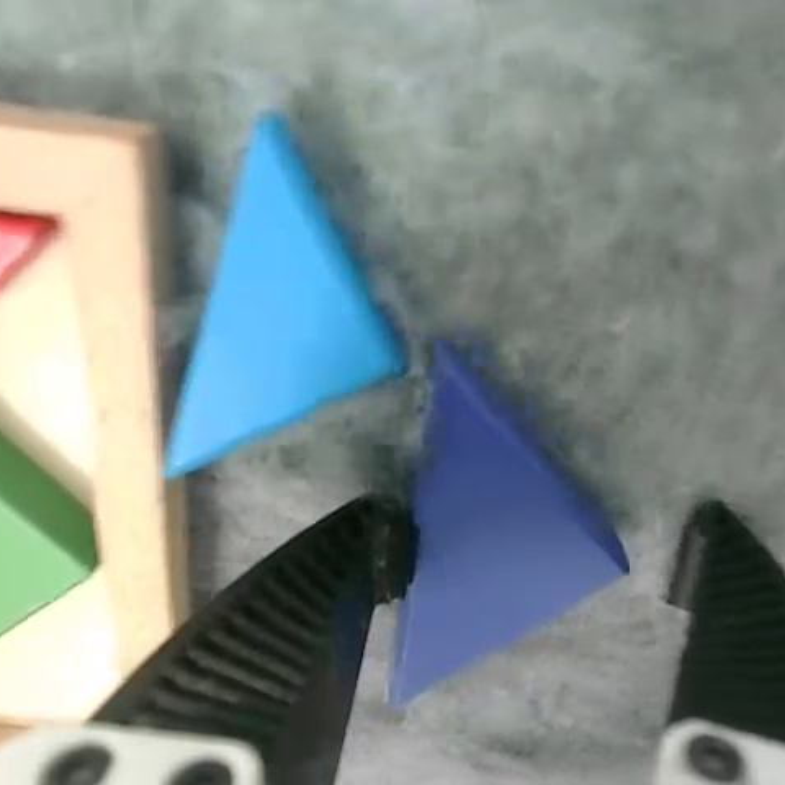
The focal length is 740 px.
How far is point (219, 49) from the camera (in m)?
0.084
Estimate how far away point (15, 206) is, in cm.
8.4
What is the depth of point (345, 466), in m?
0.111
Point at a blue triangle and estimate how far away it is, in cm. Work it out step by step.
Position in the image: (514, 547)
Edges: (416, 523), (621, 548)
Size in the image = sqrt((621 - 416)**2 + (548 - 523)**2) = 207 px
Physical size ~ 3.1 cm
Depth = focal length * physical size / size in the image = 740 * 3.1 / 207 = 11.1 cm
